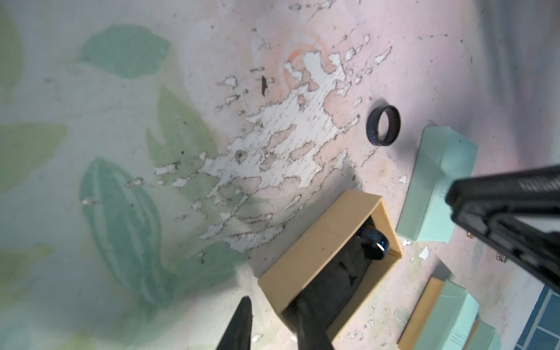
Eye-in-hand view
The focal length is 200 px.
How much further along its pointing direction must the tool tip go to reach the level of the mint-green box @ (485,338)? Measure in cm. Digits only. 7.7
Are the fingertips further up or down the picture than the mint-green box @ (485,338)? up
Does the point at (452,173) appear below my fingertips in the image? no
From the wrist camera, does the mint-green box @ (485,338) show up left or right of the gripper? right
